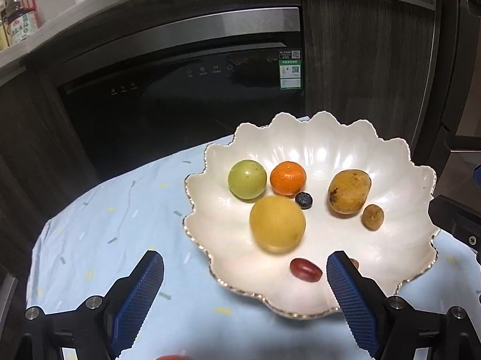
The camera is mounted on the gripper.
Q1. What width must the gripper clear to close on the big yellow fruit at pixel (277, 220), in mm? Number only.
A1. 54

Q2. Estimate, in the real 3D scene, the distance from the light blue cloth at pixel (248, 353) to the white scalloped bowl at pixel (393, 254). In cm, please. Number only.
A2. 17.6

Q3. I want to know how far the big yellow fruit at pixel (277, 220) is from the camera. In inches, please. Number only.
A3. 8.7

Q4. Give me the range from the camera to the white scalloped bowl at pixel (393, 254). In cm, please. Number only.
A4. 21.4

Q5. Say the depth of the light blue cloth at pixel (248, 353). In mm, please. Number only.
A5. 184

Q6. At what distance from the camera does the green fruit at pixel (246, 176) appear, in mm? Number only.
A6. 285

